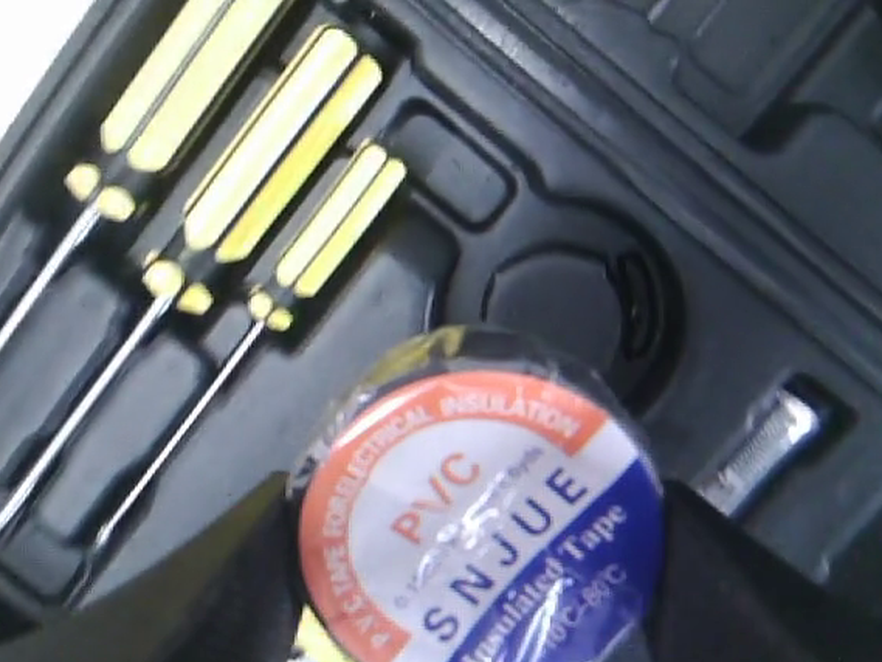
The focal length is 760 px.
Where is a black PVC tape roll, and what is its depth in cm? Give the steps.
Location: (478, 535)
Opposite edges: (309, 447), (651, 593)
Apparent span = sqrt((651 - 309)^2 + (593 - 447)^2) = 372 px
True span: about 5.2 cm
Depth = focal length * true span / apparent span = 760 * 5.2 / 372 = 10.6 cm
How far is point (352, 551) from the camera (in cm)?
10.7
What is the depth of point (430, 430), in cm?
10.2
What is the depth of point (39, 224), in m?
0.20
